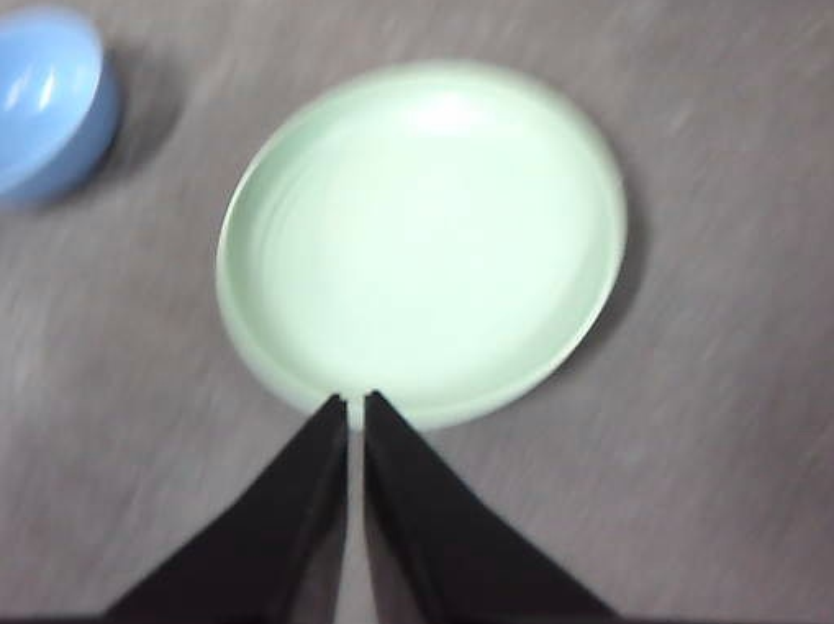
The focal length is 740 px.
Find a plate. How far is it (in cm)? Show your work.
Position in the image: (421, 241)
Edge pixels: (224, 216), (619, 268)
Apparent size = √((619 − 224)² + (268 − 216)²) = 398 px
True size ≈ 19.8 cm
Depth = focal length × true size / apparent size = 740 × 19.8 / 398 = 36.8 cm
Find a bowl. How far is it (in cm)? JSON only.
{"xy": [9, 105], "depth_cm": 50.6}
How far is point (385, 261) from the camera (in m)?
0.38
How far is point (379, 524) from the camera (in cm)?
10.1
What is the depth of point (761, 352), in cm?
31.6
